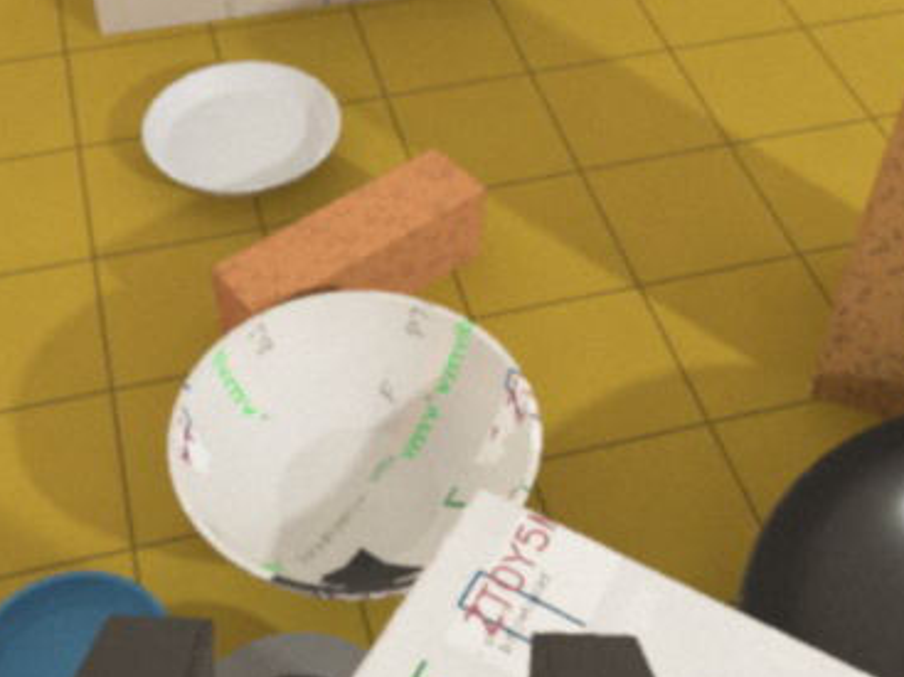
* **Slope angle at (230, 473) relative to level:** 47°
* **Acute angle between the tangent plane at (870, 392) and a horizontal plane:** 90°
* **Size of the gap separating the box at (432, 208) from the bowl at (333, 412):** 0.6cm
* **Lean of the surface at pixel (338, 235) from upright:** 90°
